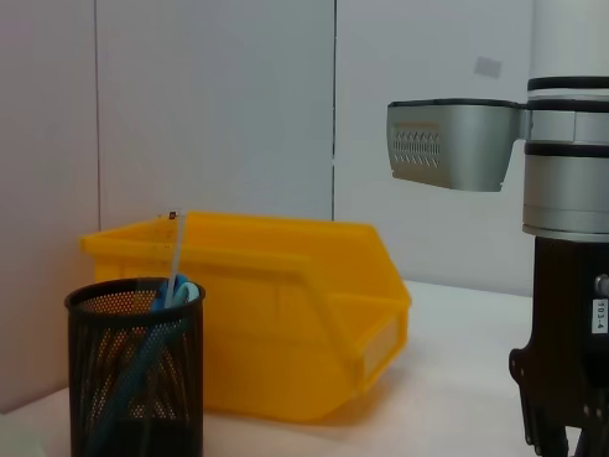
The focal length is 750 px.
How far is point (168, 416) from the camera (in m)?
0.450
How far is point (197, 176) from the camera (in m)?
0.729
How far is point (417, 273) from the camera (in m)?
0.943
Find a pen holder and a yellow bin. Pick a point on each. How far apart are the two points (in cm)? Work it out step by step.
Pen holder: at (134, 352), depth ~ 43.5 cm
Yellow bin: at (307, 302), depth ~ 50.3 cm
Offset in the image plane ~ 9.7 cm
Depth offset = 50.3 - 43.5 = 6.8 cm
Distance = sqrt(offset in the image plane**2 + depth offset**2) = sqrt(9.7**2 + 6.8**2) = 11.8 cm
